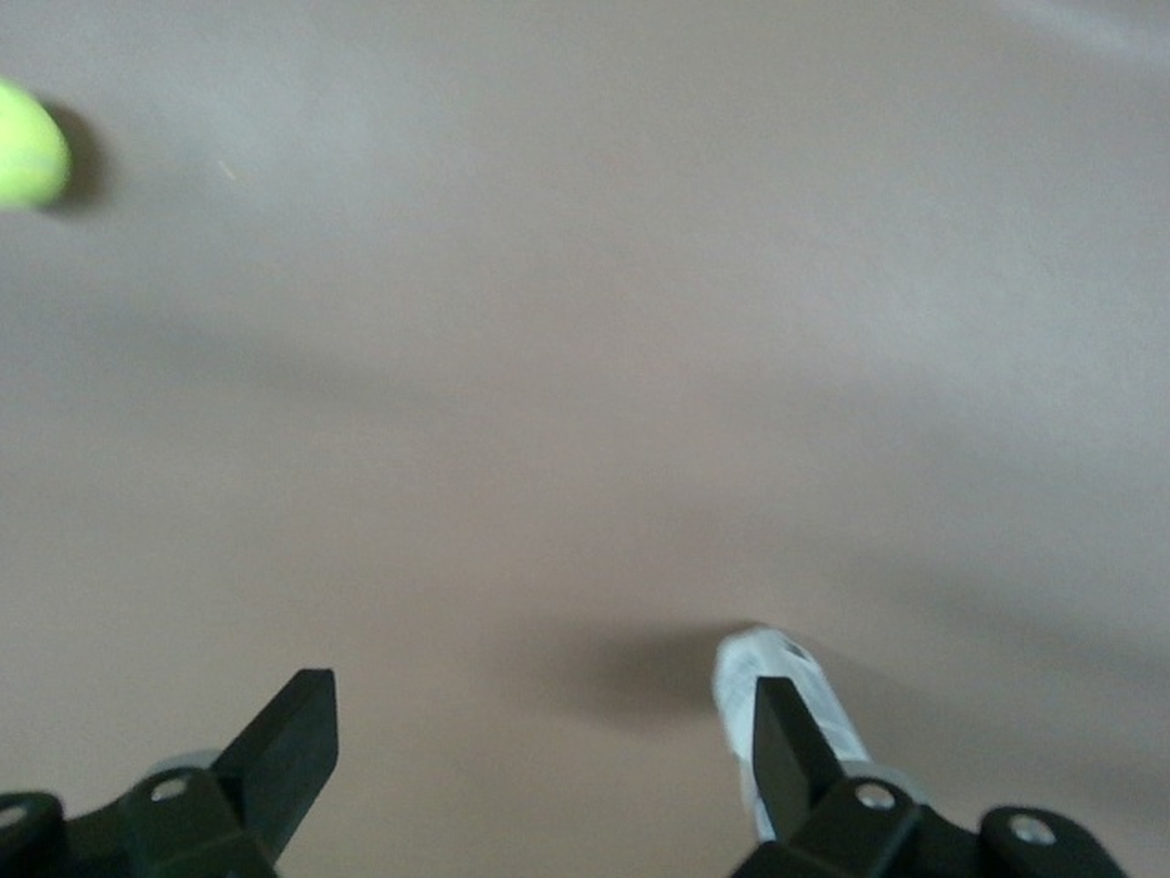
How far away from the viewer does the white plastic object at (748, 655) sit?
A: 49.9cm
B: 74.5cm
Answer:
A
